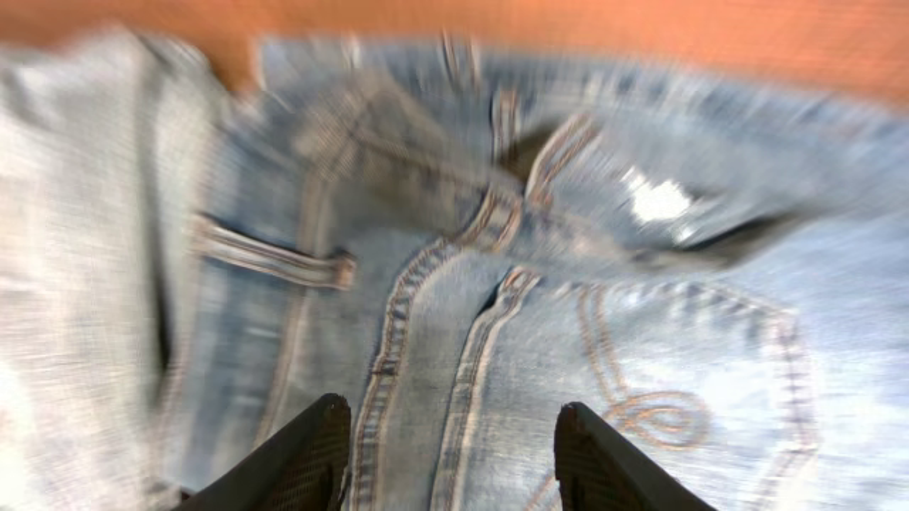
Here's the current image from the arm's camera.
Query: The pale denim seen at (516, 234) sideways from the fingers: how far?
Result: Close to 1.1 inches right.
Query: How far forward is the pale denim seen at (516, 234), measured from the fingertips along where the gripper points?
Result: The pale denim seen at (516, 234): 4.7 inches.
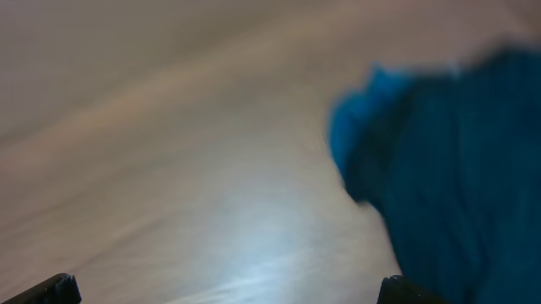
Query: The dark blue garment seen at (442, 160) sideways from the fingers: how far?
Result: Close to 10.6 inches right.
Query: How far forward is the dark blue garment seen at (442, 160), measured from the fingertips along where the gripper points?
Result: The dark blue garment seen at (442, 160): 12.1 inches.
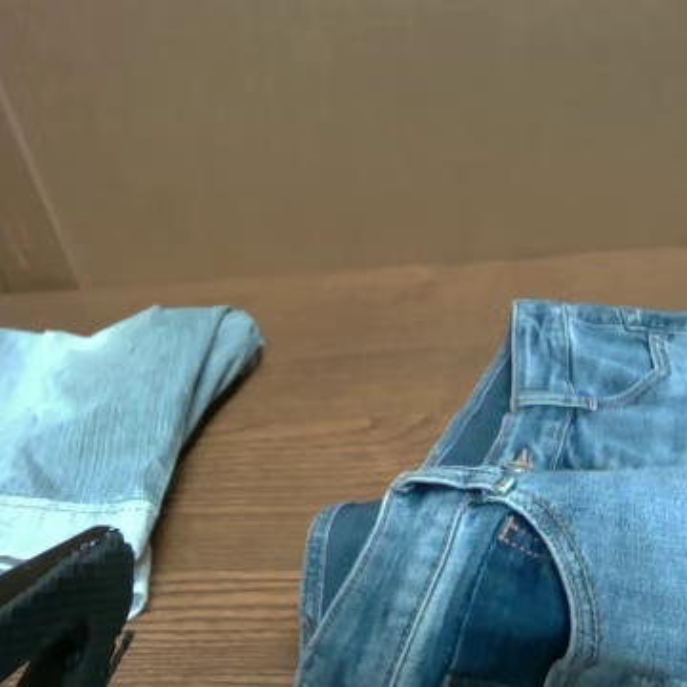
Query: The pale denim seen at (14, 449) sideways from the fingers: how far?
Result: Close to 9.2 inches left.
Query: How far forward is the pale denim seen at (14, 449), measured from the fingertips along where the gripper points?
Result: The pale denim seen at (14, 449): 8.4 inches.
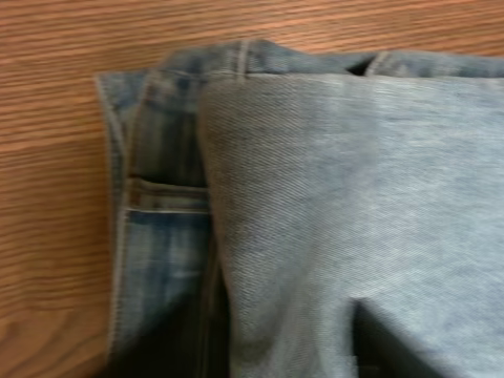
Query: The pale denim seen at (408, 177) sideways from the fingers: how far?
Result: Close to 2.9 inches right.
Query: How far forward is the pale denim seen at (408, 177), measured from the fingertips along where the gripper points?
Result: The pale denim seen at (408, 177): 4.1 inches.
